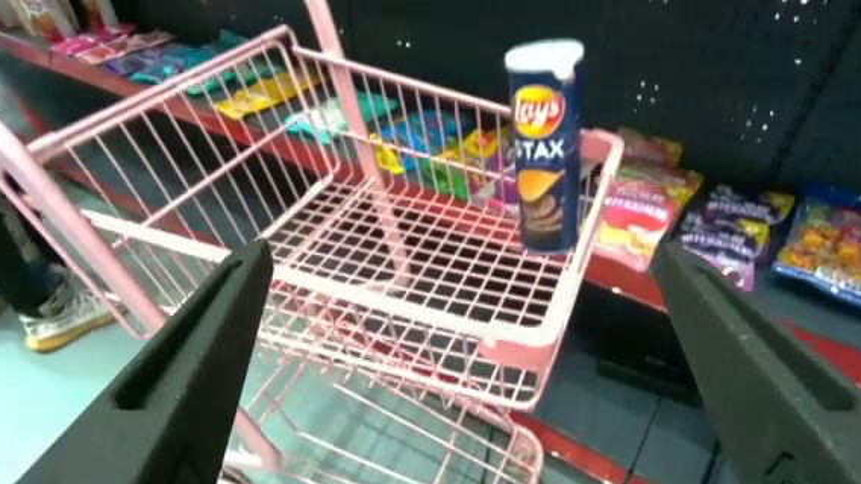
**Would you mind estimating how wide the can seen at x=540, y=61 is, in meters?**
roughly 0.059 m

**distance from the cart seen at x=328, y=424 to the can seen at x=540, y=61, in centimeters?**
roughly 84.9 cm

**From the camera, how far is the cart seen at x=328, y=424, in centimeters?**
roughly 103.9 cm

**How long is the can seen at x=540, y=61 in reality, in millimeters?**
roughly 207 mm

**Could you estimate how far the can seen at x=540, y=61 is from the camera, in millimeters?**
roughly 423 mm

